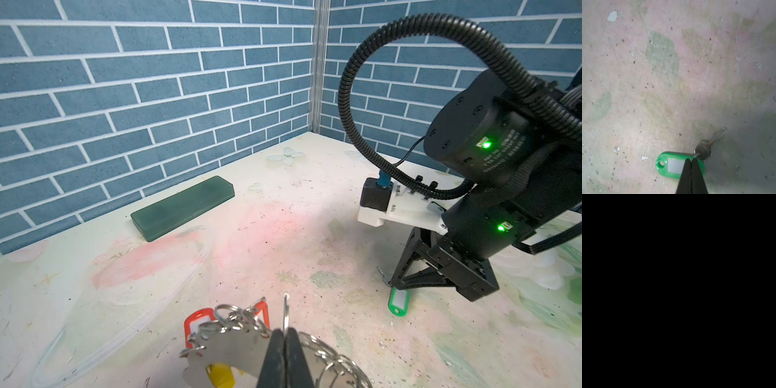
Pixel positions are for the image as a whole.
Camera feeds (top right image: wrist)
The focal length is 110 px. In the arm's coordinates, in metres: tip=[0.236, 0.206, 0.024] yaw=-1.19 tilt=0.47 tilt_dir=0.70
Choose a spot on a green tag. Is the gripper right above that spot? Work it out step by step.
Green tag: at (673, 165)
Spot straight below the gripper: (690, 156)
Offset right in the picture ≈ -0.017 m
Offset up in the picture ≈ -0.007 m
Picture right, in the arm's axes = (cos(yaw), sin(yaw)) = (cos(-1.19), sin(-1.19)) = (0.372, -0.928)
Picture up, in the arm's axes = (-sin(yaw), cos(yaw)) = (0.928, 0.372)
Move = offset right × picture right + offset up × picture up = -0.017 × (0.372, -0.928) + (-0.007) × (0.928, 0.372) = (-0.013, 0.013) m
New position = tip + move = (0.236, 0.206) + (-0.013, 0.013) = (0.223, 0.219) m
Distance to move = √((-0.013)² + 0.013²) = 0.018 m
Lined up (within 0.02 m)? 0.018 < 0.02, so yes
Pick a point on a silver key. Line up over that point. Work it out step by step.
Silver key: at (706, 147)
Spot straight below the gripper: (690, 156)
Offset right in the picture ≈ 0.015 m
Offset up in the picture ≈ 0.009 m
Picture right, in the arm's axes = (cos(yaw), sin(yaw)) = (cos(-1.19), sin(-1.19)) = (0.372, -0.928)
Picture up, in the arm's axes = (-sin(yaw), cos(yaw)) = (0.928, 0.372)
Move = offset right × picture right + offset up × picture up = 0.015 × (0.372, -0.928) + 0.009 × (0.928, 0.372) = (0.014, -0.011) m
New position = tip + move = (0.236, 0.206) + (0.014, -0.011) = (0.250, 0.195) m
Distance to move = √(0.014² + (-0.011)²) = 0.018 m
Lined up to begin with (within 0.02 m)? 0.018 < 0.02, so yes
